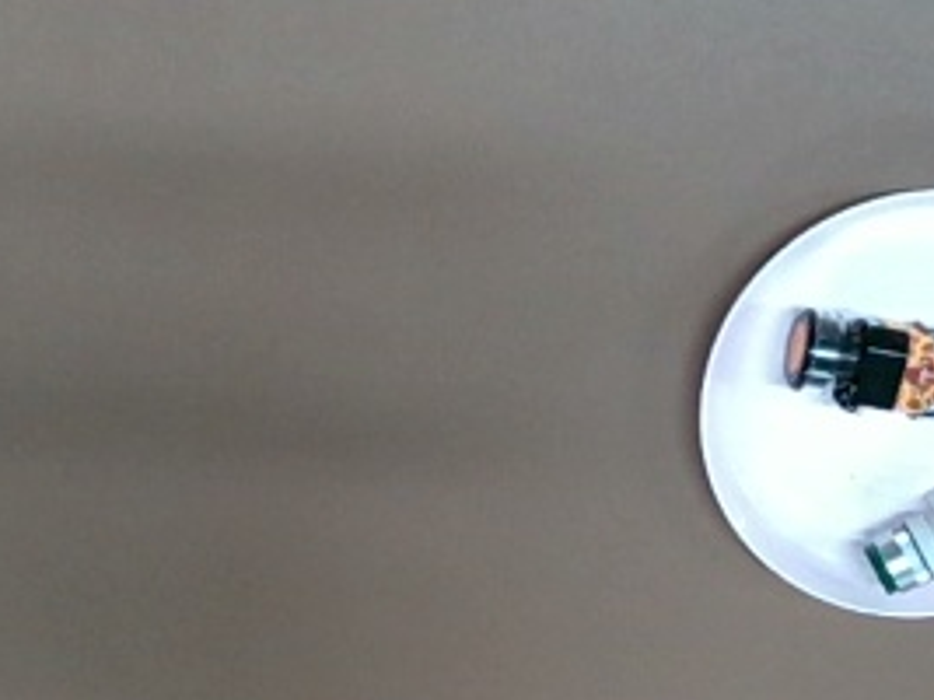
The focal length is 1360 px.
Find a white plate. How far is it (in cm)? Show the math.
Location: (806, 474)
Edges: (928, 194), (928, 614)
Apparent size = 614 - 194 = 420 px
Actual size: about 17.9 cm
Depth = focal length * actual size / apparent size = 1360 * 17.9 / 420 = 58.0 cm
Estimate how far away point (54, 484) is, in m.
0.627
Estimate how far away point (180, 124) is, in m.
0.575
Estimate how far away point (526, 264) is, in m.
0.577
